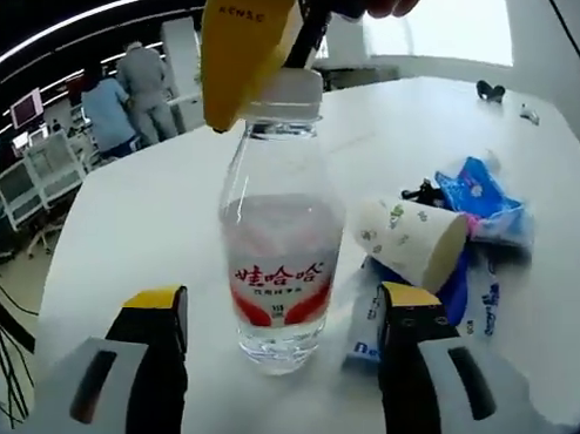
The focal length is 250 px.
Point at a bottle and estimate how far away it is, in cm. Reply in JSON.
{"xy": [280, 211], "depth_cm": 8.9}
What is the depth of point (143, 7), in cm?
335.4
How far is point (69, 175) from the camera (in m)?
1.571
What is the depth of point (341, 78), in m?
2.696
